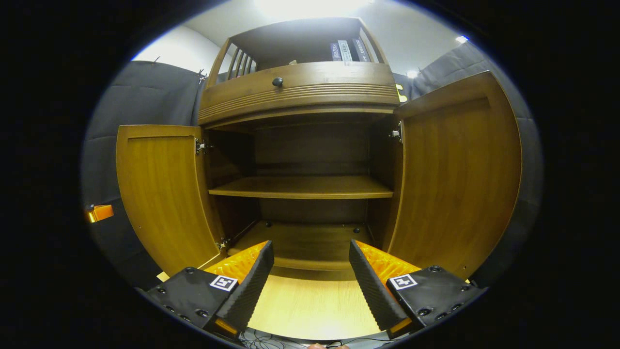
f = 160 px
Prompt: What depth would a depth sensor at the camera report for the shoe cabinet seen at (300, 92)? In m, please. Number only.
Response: 0.301

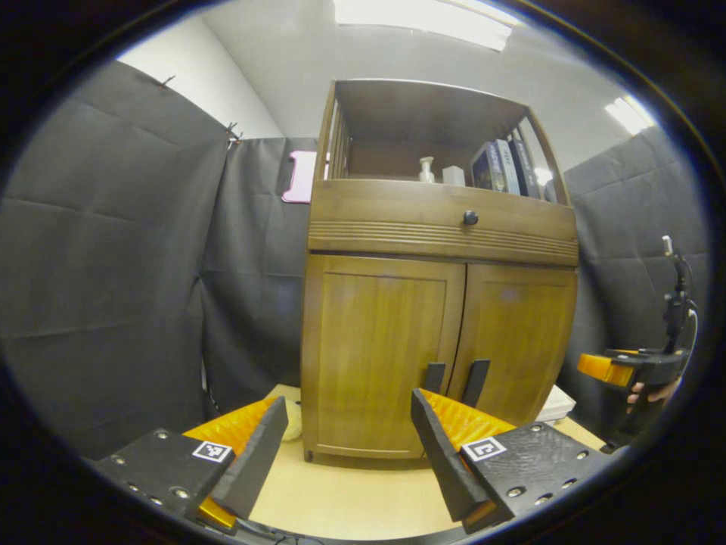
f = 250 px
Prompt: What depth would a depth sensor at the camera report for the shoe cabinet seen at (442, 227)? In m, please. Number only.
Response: 0.374

